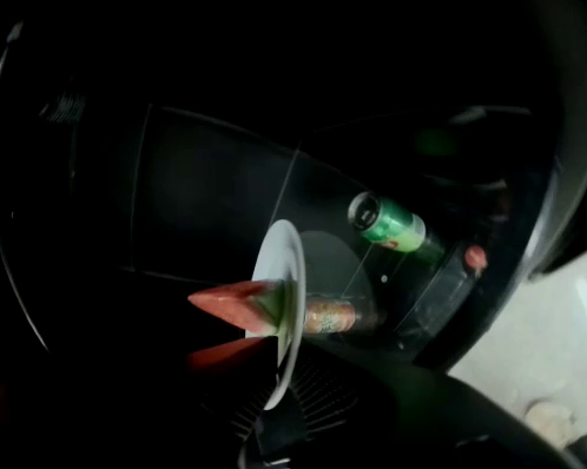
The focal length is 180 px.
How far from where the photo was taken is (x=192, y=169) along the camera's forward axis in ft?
0.761

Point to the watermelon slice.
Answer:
(231, 299)

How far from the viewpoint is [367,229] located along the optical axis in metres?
0.207

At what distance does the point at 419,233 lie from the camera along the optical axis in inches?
8.80

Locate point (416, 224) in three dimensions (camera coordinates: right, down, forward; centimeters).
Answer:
(16.9, -1.7, 21.9)

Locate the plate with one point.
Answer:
(284, 295)

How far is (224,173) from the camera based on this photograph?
0.825 feet

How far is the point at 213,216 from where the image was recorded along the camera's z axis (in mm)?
271

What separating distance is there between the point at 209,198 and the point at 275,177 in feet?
0.356

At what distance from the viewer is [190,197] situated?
248 millimetres

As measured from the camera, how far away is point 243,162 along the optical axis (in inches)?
10.01

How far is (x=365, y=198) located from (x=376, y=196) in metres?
0.016

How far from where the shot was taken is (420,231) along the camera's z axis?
22.4 cm

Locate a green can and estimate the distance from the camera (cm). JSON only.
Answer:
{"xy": [388, 224], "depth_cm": 20.0}

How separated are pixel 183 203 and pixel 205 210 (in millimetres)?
36

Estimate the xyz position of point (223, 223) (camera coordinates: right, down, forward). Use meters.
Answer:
(-0.115, -0.020, 0.281)

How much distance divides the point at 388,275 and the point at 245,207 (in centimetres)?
35.7
